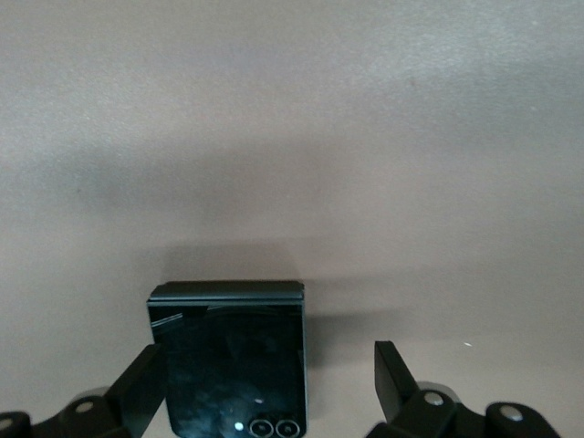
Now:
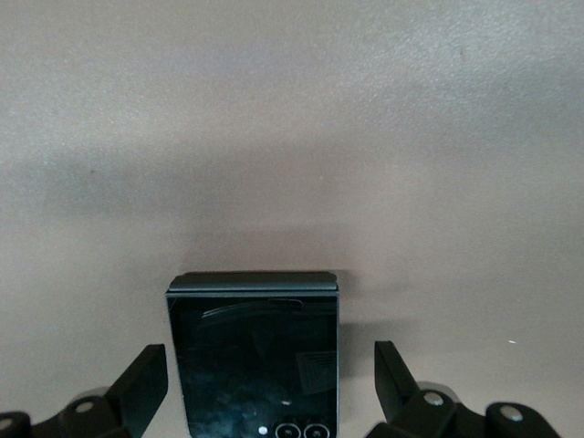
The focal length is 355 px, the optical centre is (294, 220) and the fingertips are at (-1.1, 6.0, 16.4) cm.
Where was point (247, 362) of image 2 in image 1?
[223, 364]
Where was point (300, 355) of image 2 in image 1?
[270, 357]
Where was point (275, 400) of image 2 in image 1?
[248, 398]
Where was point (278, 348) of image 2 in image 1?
[250, 351]
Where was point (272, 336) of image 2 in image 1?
[244, 340]
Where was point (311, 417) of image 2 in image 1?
[283, 414]
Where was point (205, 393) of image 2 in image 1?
[185, 393]
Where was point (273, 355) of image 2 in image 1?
[245, 357]
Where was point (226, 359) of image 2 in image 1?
[203, 362]
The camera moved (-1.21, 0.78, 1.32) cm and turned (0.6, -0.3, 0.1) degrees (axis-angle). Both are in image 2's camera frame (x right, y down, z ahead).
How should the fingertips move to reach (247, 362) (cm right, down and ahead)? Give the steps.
Same point in image 1: (223, 364)
Lens distortion: small
Without the rotation = (223, 364) rotated by (-0.6, 0.3, -0.1) degrees = (225, 368)
Parallax in x = 225 - 247 = -22 px
Pixels from centre = 225 - 294 = -69 px
Depth = (focal length * move right - pixels from centre * move ahead) / parallax = (355 * (-1.21) - (-69) * 1.32) / (-22) = (-429.55 - (-91.08)) / (-22) = -338.47 / (-22) = 15.4 cm
Right of the camera = (x - centre x) * depth / focal length = (247 - 294) * 15.4 / 355 = -2.0 cm
Down from the camera = (y - centre y) * depth / focal length = (362 - 220) * 15.4 / 355 = 6.2 cm
From the fingertips = (right, down, depth) - fingertips = (-2.0, 6.2, 15.4) - (-1.1, 6.0, 16.4) = (-0.9, 0.2, -1.0) cm
Between the fingers? yes
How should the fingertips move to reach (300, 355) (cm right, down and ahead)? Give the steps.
Same point in image 1: (270, 357)
Lens distortion: small
Without the rotation = (270, 357) rotated by (-0.6, 0.3, -0.1) degrees = (272, 361)
Parallax in x = 272 - 300 = -28 px
Pixels from centre = 272 - 294 = -22 px
Depth = (focal length * move right - pixels from centre * move ahead) / parallax = (355 * (-1.21) - (-22) * 1.32) / (-28) = (-429.55 - (-29.04)) / (-28) = -400.51 / (-28) = 14.3 cm
Right of the camera = (x - centre x) * depth / focal length = (300 - 294) * 14.3 / 355 = 0.2 cm
Down from the camera = (y - centre y) * depth / focal length = (355 - 220) * 14.3 / 355 = 5.4 cm
From the fingertips = (right, down, depth) - fingertips = (0.2, 5.4, 14.3) - (-1.1, 6.0, 16.4) = (1.3, -0.6, -2.1) cm
Between the fingers? yes
